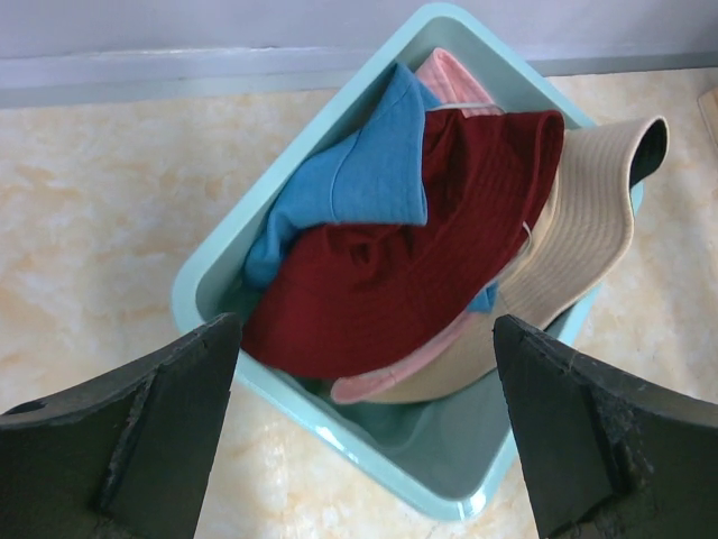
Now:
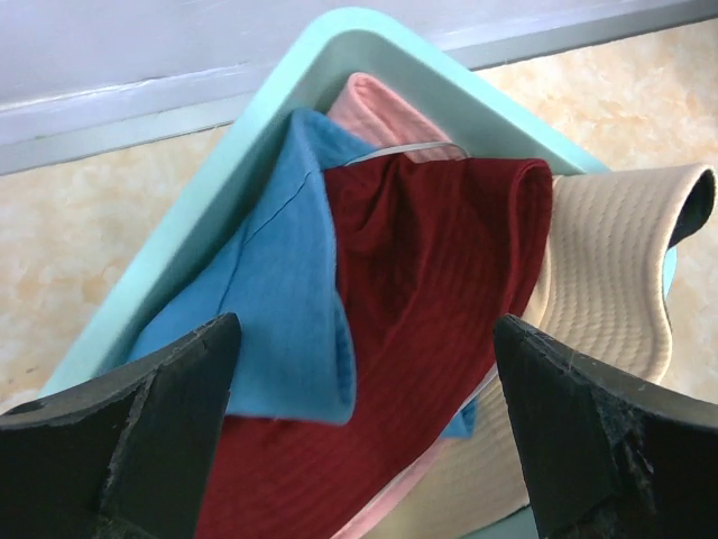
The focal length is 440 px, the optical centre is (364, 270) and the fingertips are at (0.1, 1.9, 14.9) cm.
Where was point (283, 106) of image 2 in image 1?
[393, 59]
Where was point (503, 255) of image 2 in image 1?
[528, 174]
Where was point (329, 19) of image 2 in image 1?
[431, 7]
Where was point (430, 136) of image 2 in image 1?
[480, 98]
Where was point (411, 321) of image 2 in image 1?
[456, 223]
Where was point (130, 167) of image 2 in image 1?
[248, 107]
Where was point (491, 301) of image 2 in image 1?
[516, 207]
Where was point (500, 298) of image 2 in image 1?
[523, 203]
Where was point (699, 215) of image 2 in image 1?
[657, 157]
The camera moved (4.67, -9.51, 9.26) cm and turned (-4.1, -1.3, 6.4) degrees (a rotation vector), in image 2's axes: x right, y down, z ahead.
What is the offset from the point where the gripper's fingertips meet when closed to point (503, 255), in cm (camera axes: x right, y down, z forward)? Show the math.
In image 1: (528, 174)
Lens distortion: small
With the camera's turn undone = (528, 174) rotated by (4.1, 1.3, -6.4) degrees = (529, 121)
Disparity in y = 121 − 255 = -134 px
Pixels from centre = 121 − 270 = -149 px
Depth = (focal length × move down − pixels from centre × move ahead) ÷ disparity = (440 × (-9.51) − (-149) × 9.26) ÷ (-134) = (-4184.4 − (-1379.74)) ÷ (-134) = -2804.66 ÷ (-134) = 20.9 cm
Right of the camera = (x − centre x) × depth ÷ focal length = (503 − 364) × 20.9 ÷ 440 = 6.6 cm
Down from the camera = (y − centre y) × depth ÷ focal length = (255 − 270) × 20.9 ÷ 440 = -0.7 cm
From the fingertips = (right, down, depth) − fingertips = (6.6, -0.7, 20.9) − (0.1, 1.9, 14.9) = (6.5, -2.6, 6.0) cm
Is that point where the fingertips would close? no
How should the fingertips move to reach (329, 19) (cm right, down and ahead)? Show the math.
In image 1: (431, 7)
Lens distortion: small
With the camera's turn undone = (431, 7) rotated by (4.1, 1.3, -6.4) degrees = (412, -45)
Disparity in x = 412 − 329 = 83 px
Pixels from centre = 412 − 364 = 48 px
Depth = (focal length × move right − pixels from centre × move ahead) ÷ disparity = (440 × 4.67 − 48 × 9.26) ÷ 83 = (2054.8 − 444.48) ÷ 83 = 1610.32 ÷ 83 = 19.4 cm
Right of the camera = (x − centre x) × depth ÷ focal length = (329 − 364) × 19.4 ÷ 440 = -1.5 cm
Down from the camera = (y − centre y) × depth ÷ focal length = (19 − 270) × 19.4 ÷ 440 = -11.1 cm
From the fingertips = (right, down, depth) − fingertips = (-1.5, -11.1, 19.4) − (0.1, 1.9, 14.9) = (-1.6, -13.0, 4.5) cm
Is that point where the fingertips would close? no
